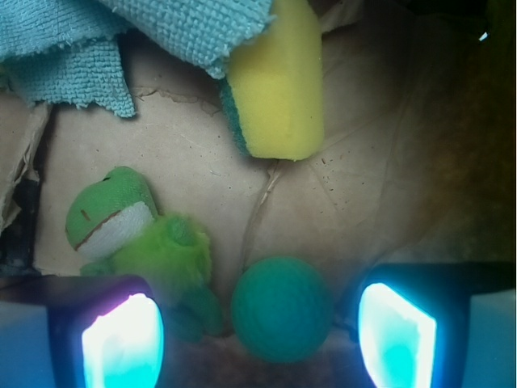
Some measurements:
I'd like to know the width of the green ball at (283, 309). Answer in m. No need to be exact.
Approximately 0.04 meters.
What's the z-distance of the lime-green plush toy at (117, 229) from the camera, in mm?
Looks like 102 millimeters.
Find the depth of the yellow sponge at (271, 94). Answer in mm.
Estimated at 91 millimeters.
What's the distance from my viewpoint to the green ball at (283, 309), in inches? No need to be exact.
Roughly 4 inches from the viewpoint.
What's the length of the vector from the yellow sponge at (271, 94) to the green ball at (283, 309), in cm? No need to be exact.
Roughly 8 centimeters in a straight line.
